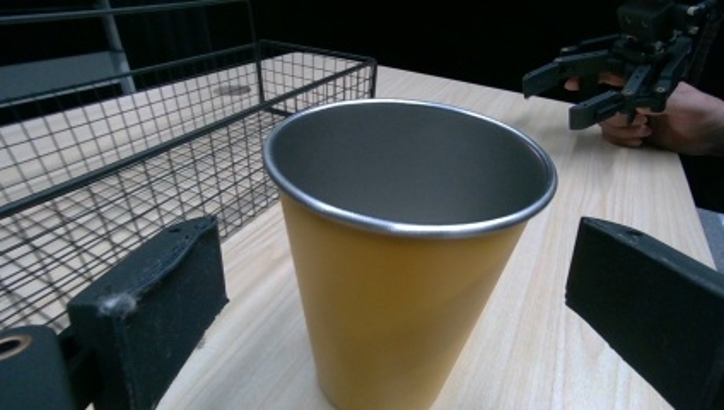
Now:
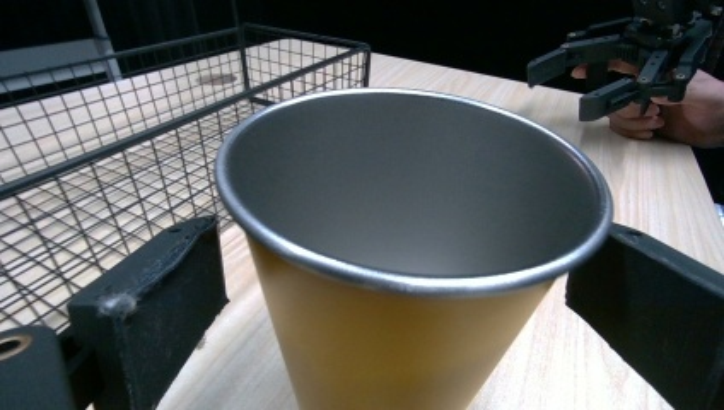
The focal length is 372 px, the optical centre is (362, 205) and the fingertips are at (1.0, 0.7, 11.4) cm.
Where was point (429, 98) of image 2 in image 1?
[426, 107]
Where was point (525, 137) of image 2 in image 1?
[499, 137]
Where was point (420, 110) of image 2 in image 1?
[419, 116]
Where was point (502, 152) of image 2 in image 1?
[484, 150]
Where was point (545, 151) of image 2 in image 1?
[515, 147]
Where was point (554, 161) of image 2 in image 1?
[522, 155]
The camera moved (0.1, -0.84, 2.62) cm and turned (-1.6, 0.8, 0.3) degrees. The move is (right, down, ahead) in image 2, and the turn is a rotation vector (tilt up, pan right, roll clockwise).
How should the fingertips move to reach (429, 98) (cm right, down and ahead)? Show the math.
Same point in image 1: (426, 107)
Lens distortion: small
With the camera's turn undone = (426, 107) rotated by (1.6, -0.8, -0.3) degrees = (421, 96)
Disparity in x = 421 - 429 = -8 px, too small to triangulate
Depth ≈ 12.0 cm
Right of the camera = (x - centre x) × depth / focal length = (429 - 362) × 12.0 / 372 = 2.2 cm
Down from the camera = (y - centre y) × depth / focal length = (98 - 205) × 12.0 / 372 = -3.5 cm
From the fingertips = (right, down, depth) - fingertips = (2.2, -3.5, 12.0) - (1.0, 0.7, 11.4) = (1.2, -4.2, 0.6) cm
Between the fingers? no
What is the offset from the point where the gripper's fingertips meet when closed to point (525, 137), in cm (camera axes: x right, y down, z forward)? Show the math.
Same point in image 1: (499, 137)
Lens distortion: small
With the camera's turn undone = (499, 137) rotated by (1.6, -0.8, -0.3) degrees = (493, 126)
Disparity in x = 493 - 525 = -32 px
Pixels from centre = 493 - 362 = 131 px
Depth = (focal length × move right - pixels from centre × move ahead) / disparity = (372 × 0.1 - 131 × 2.62) / (-32) = (37.2 - 343.22) / (-32) = -306.02 / (-32) = 9.6 cm
Right of the camera = (x - centre x) × depth / focal length = (525 - 362) × 9.6 / 372 = 4.2 cm
Down from the camera = (y - centre y) × depth / focal length = (137 - 205) × 9.6 / 372 = -1.8 cm
From the fingertips = (right, down, depth) - fingertips = (4.2, -1.8, 9.6) - (1.0, 0.7, 11.4) = (3.2, -2.5, -1.8) cm
Between the fingers? no
